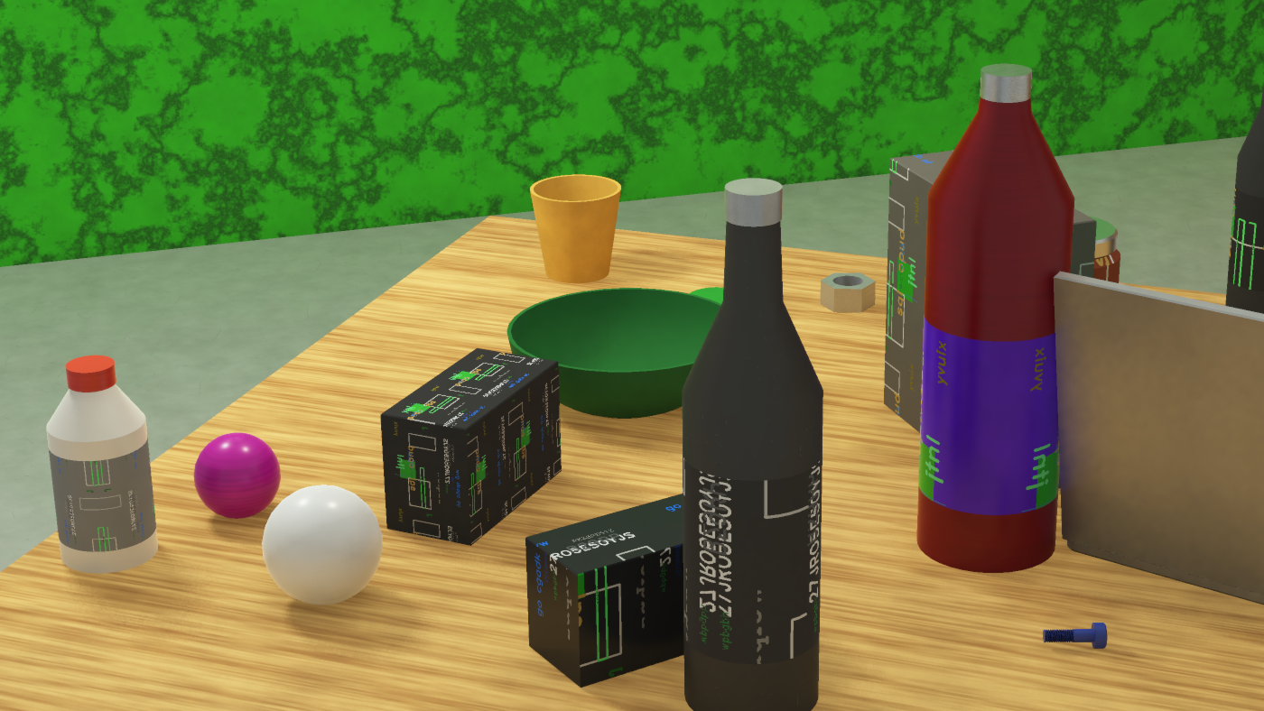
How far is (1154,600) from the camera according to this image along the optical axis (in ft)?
4.764

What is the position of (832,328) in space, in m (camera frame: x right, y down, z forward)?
(0.159, -0.021, 1.891)

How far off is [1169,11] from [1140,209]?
21.53 inches

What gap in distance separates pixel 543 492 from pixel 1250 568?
18.41 inches

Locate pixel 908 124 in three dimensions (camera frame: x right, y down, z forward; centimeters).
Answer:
(57.3, -47.8, 494.4)

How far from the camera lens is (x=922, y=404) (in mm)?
1492

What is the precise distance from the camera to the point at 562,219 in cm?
197.1

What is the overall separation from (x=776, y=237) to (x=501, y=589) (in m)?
0.349

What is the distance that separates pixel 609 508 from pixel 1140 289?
39.2 cm

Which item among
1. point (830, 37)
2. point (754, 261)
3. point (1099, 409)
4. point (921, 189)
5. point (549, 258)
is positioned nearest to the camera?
point (754, 261)

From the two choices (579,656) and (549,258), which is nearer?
(579,656)

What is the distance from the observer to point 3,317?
4.248m

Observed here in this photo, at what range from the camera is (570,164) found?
4.759 metres

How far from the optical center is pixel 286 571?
1.429 meters

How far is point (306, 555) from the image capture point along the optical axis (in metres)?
1.421

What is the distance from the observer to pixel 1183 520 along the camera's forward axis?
1449 mm

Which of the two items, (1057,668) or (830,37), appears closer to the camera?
(1057,668)

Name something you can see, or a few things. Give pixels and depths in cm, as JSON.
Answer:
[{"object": "bottle", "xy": [752, 484], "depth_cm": 126.3}, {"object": "bowl", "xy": [617, 345], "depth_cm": 181.5}]
